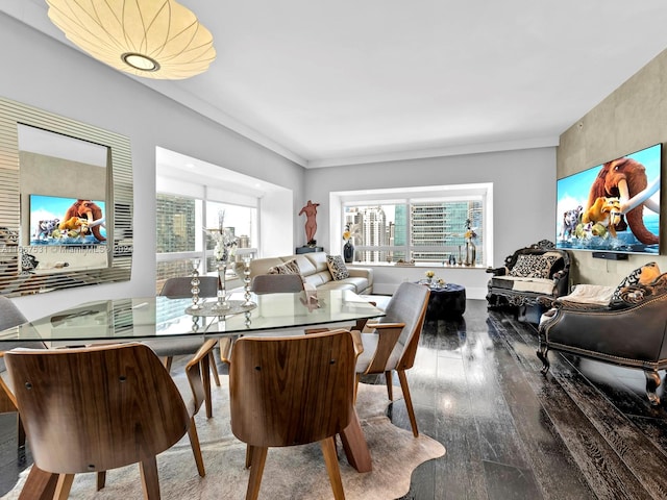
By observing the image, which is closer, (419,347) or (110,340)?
(110,340)

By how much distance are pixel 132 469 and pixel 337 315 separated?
1224mm

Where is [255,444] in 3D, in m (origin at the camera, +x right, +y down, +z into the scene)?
(-0.27, 0.67, 1.14)

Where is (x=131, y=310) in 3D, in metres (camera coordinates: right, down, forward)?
(-1.18, 0.36, 1.94)

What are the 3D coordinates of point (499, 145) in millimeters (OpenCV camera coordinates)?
(2668, -1681, 5297)

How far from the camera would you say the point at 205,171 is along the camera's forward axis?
427 centimetres

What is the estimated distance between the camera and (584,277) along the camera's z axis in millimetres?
4359

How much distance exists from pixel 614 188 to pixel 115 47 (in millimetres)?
4441

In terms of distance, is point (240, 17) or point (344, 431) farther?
point (240, 17)

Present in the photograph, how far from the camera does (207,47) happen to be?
1.63m

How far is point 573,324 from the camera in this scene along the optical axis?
2463mm

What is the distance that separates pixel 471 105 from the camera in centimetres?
383

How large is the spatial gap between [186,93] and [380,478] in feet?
12.1

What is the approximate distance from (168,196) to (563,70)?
4528mm

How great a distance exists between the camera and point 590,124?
4.05 meters

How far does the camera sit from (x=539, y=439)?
5.85 feet

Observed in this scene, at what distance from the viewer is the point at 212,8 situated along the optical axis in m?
2.19

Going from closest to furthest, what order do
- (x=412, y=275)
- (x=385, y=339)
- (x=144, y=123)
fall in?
(x=385, y=339)
(x=144, y=123)
(x=412, y=275)

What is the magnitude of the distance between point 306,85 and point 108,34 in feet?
7.07

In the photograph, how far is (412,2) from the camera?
2.17 meters

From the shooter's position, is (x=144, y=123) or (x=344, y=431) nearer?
(x=344, y=431)

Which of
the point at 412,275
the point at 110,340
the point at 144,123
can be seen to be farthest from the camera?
the point at 412,275

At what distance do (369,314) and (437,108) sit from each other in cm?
309
